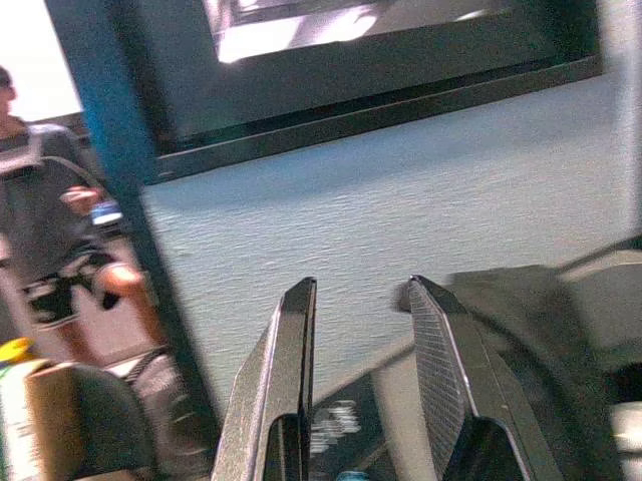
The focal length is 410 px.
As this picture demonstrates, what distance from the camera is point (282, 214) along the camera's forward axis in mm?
447

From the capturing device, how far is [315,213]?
45.9 cm

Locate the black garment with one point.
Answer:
(522, 322)

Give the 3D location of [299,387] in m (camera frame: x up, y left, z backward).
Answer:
(-0.024, 0.003, -0.065)

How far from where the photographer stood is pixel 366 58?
474mm

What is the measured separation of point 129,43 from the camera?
39.3cm

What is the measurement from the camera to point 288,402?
0.06 m

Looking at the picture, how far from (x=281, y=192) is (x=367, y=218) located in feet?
0.35

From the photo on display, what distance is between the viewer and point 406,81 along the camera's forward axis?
49.2 cm

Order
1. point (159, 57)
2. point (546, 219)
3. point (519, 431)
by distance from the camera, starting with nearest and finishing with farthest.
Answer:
point (519, 431), point (159, 57), point (546, 219)

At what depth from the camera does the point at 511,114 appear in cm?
52.6

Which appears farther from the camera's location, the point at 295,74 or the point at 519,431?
the point at 295,74

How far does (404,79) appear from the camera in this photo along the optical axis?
49.0 cm

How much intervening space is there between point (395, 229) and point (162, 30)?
1.080 ft

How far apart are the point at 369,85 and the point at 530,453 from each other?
0.46 metres

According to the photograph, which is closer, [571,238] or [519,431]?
[519,431]

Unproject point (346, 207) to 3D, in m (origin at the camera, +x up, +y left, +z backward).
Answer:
(0.032, -0.029, -0.469)

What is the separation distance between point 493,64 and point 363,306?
14.25 inches

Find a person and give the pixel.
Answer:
[40, 221]
